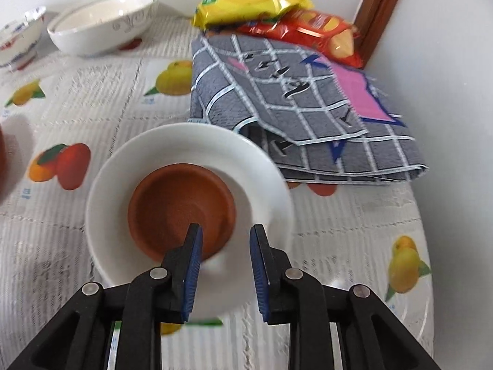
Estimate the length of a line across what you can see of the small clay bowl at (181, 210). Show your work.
Actual size: about 7.2 cm
Edge pixels: (127, 213), (236, 211)
Apparent size = sqrt((236 - 127)^2 + (213 - 211)^2) = 109 px
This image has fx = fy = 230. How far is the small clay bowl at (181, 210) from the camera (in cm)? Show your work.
Distance = focal length * actual size / apparent size = 230 * 7.2 / 109 = 15.2 cm
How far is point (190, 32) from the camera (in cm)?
33.2
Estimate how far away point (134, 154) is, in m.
0.142
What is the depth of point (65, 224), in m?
0.160
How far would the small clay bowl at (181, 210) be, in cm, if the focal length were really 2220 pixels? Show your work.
Distance = focal length * actual size / apparent size = 2220 * 7.2 / 109 = 146.6 cm
